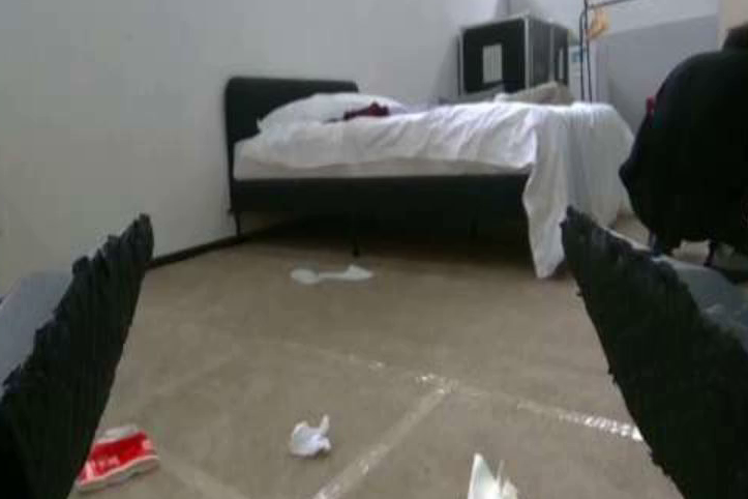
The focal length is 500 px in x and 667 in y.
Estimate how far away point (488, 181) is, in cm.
221.3
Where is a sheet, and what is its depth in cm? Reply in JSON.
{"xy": [572, 149], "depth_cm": 214.6}
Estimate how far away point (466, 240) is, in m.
2.873
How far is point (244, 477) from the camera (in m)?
1.022
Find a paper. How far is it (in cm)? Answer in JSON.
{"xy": [309, 441], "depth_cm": 108.7}
